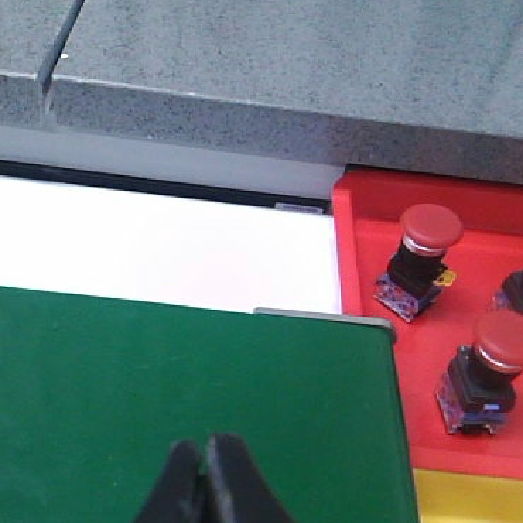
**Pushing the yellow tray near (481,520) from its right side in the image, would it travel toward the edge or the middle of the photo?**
The middle.

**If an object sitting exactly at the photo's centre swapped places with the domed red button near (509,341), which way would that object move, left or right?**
Right.

